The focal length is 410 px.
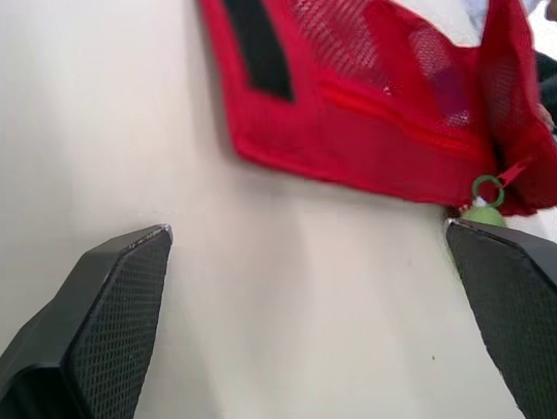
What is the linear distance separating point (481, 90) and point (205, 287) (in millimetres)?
268

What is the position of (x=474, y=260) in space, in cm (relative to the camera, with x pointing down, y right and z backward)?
(1.1, 4.3, -9.0)

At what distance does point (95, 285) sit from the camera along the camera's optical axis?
0.066 m

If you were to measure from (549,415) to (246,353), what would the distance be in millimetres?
65

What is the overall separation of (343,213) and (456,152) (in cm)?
11.8

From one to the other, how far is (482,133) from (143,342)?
0.266m

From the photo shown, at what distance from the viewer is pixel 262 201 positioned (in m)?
0.130

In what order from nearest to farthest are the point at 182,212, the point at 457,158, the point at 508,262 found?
1. the point at 508,262
2. the point at 182,212
3. the point at 457,158

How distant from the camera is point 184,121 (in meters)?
0.121

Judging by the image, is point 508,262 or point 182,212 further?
point 182,212

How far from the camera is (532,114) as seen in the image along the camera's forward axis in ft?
0.765

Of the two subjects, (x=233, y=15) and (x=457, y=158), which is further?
(x=457, y=158)

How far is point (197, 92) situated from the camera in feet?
0.424

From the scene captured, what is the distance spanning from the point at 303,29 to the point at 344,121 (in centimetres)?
4.6

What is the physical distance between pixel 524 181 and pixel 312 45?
6.79 inches

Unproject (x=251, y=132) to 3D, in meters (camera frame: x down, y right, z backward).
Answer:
(-0.023, -0.008, -0.125)

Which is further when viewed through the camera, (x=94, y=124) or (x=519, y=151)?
(x=519, y=151)

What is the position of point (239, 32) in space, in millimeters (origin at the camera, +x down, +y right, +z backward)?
(-61, -14, -138)

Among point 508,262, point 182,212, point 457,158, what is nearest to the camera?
point 508,262

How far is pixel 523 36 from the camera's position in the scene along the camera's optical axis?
0.231 metres

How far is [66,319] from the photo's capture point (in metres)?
0.060

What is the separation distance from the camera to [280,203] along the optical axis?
136 millimetres

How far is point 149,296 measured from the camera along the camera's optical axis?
0.270 ft
